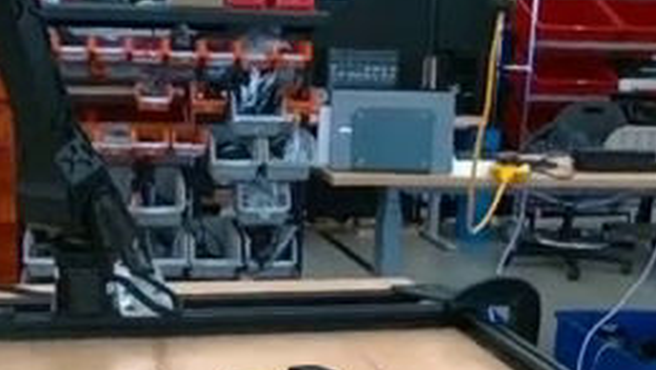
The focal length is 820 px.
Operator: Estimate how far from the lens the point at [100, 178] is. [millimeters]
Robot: Approximately 709 mm.
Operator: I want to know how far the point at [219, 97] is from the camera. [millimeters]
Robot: Approximately 2188 mm.
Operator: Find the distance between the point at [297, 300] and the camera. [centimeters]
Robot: Approximately 82.7 cm.
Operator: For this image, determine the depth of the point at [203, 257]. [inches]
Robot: Approximately 88.1 in.
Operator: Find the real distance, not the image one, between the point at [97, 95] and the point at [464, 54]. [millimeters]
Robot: Approximately 2062 mm.
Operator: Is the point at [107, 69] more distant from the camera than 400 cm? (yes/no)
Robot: No.
